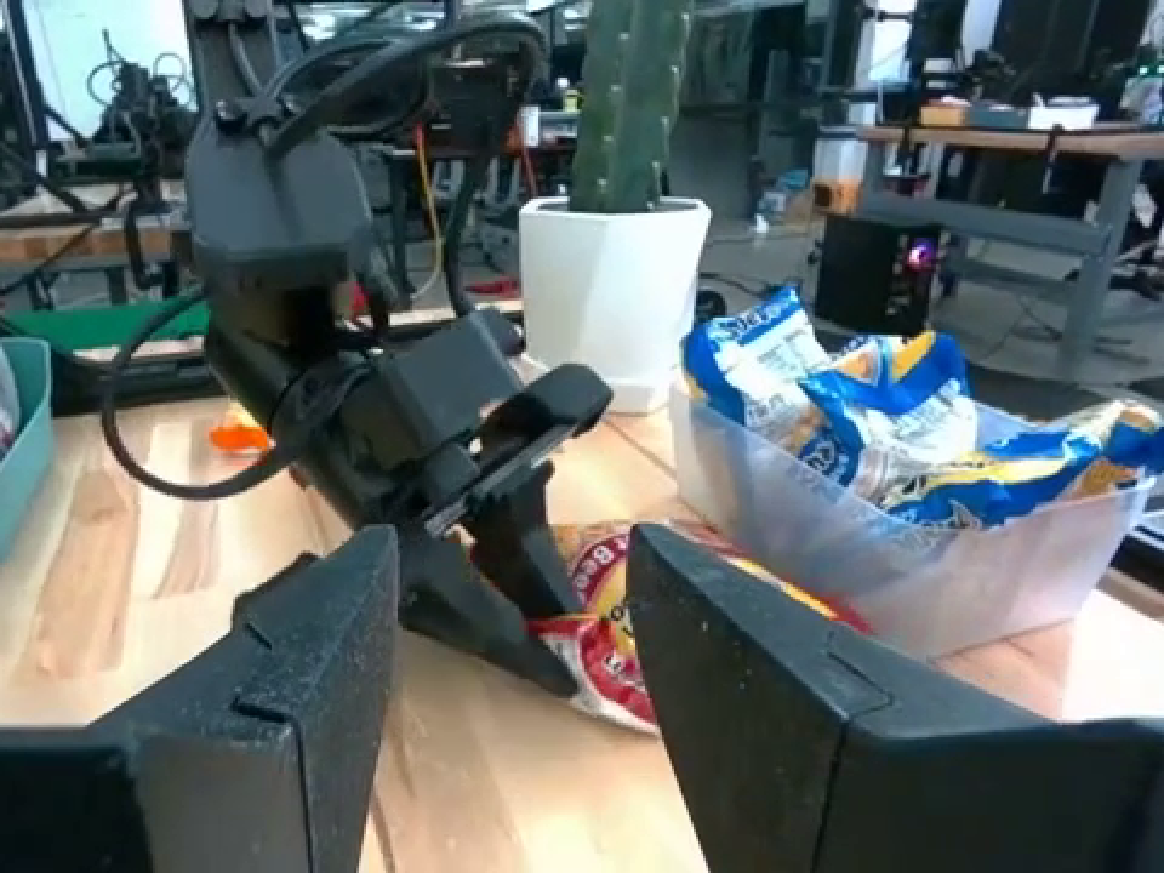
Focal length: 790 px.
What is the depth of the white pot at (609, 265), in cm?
55.5
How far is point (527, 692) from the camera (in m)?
0.311
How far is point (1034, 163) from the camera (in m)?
2.946
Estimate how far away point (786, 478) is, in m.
0.355
